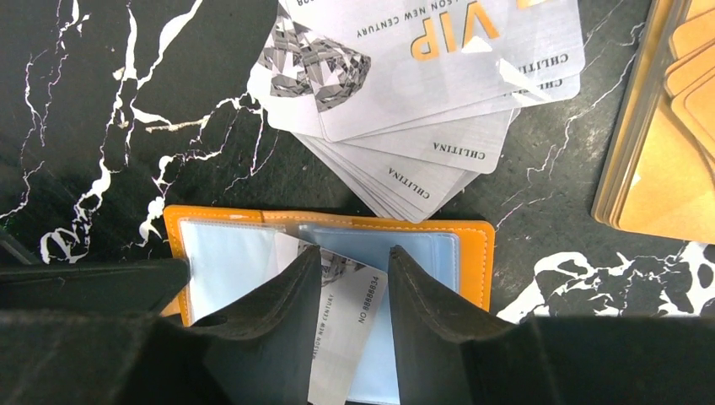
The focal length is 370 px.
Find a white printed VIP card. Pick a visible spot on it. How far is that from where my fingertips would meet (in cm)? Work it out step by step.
Where the fingertips would meet: at (353, 253), depth: about 14.9 cm
White printed VIP card: at (448, 54), depth: about 11.6 cm
Forward = object depth - fingertip depth = 11.6 - 14.9 = -3.3 cm
Right of the fingertips: about 3.1 cm
Down from the fingertips: about -6.7 cm
Straight-line distance = sqrt(forward^2 + right^2 + down^2) = sqrt((-3.3)^2 + 3.1^2 + (-6.7)^2) = 8.1 cm
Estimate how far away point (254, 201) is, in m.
0.174
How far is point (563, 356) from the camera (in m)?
0.032
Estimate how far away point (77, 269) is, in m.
0.152
